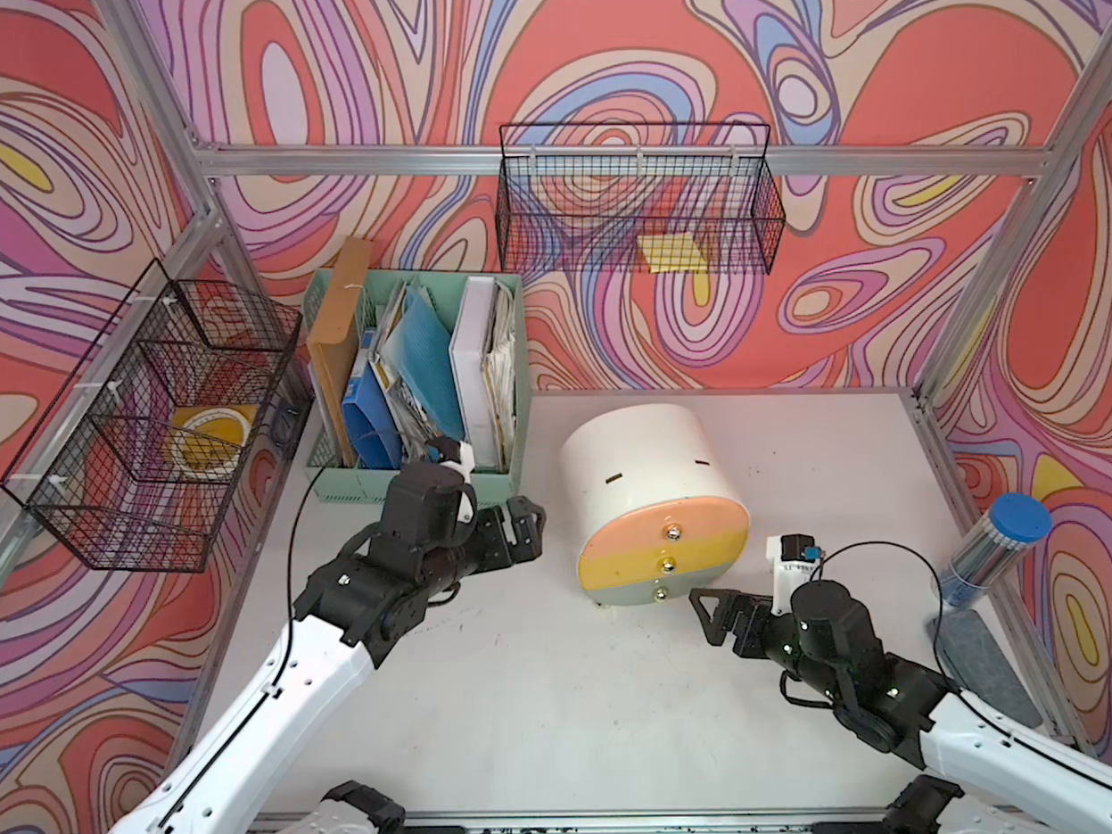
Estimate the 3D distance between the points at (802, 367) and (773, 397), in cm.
7.6
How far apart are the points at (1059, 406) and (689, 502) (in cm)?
57.3
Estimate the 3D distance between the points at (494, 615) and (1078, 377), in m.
0.868
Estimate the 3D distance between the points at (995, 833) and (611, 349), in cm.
87.0
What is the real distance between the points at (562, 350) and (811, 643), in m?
0.726
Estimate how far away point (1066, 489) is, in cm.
90.9
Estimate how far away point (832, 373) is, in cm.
124.6
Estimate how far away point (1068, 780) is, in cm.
48.9
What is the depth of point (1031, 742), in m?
0.520
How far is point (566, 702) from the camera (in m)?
0.873
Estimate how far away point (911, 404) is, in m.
1.244
